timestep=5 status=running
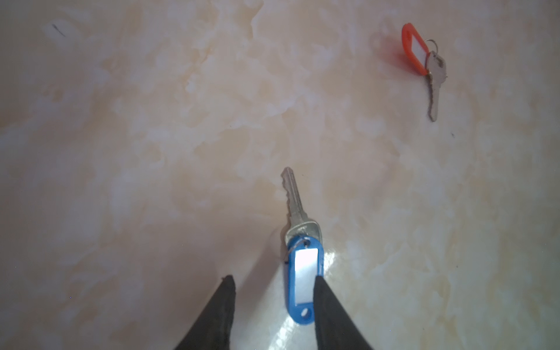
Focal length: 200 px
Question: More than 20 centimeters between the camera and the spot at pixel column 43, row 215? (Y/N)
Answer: N

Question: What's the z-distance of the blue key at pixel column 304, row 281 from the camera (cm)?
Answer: 11.6 centimeters

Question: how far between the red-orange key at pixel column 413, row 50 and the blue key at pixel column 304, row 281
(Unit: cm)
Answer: 17.1 centimeters

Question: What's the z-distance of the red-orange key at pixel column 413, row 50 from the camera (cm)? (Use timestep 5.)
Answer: 14.5 centimeters

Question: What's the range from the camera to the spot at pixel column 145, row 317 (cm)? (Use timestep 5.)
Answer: 9.9 centimeters

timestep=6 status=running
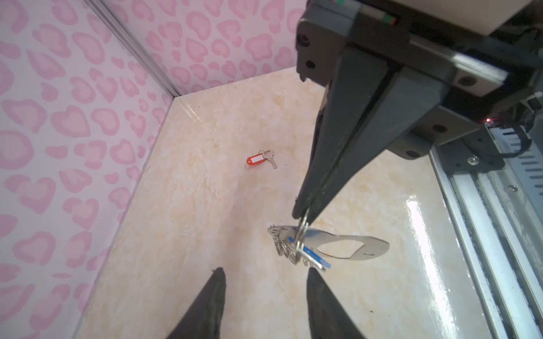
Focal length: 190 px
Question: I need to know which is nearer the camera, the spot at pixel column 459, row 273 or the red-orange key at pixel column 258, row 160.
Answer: the spot at pixel column 459, row 273

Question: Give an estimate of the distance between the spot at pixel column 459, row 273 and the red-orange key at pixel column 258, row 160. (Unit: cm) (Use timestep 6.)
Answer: 36.8 centimeters

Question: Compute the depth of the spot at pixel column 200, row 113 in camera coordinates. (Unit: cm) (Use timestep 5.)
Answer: 11.5 centimeters

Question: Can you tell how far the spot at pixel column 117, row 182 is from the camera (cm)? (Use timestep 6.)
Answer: 54.1 centimeters

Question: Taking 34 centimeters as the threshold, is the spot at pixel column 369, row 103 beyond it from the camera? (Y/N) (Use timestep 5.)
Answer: N

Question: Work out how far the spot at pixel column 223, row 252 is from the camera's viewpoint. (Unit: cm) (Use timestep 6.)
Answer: 38.1 centimeters

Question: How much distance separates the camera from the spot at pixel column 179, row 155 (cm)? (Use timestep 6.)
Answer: 55.9 centimeters

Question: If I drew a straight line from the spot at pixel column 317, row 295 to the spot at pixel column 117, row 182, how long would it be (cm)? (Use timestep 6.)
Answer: 64.0 centimeters

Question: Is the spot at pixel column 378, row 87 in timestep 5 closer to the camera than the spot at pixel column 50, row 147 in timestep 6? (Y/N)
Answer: Y

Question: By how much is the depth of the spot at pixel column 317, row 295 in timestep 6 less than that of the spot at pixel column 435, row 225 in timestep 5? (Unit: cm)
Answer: 7.7 centimeters

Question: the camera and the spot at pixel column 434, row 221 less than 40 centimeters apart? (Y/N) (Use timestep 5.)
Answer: Y

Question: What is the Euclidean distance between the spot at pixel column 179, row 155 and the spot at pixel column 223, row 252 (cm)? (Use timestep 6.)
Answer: 31.2 centimeters

